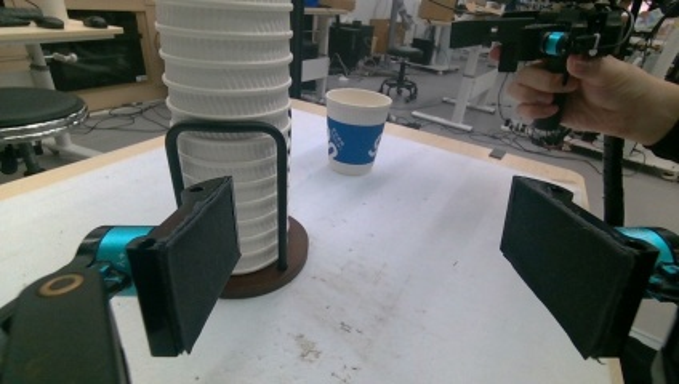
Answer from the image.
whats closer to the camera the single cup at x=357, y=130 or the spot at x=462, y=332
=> The nearer one is the spot at x=462, y=332.
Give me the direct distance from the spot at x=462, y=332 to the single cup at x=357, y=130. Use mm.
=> Close to 240 millimetres.
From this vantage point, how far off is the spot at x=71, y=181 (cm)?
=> It's 36.8 centimetres away.
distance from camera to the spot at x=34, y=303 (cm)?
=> Its depth is about 5.7 centimetres.
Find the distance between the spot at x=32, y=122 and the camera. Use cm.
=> The depth is 81.8 centimetres.
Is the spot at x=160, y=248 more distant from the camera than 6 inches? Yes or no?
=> No.
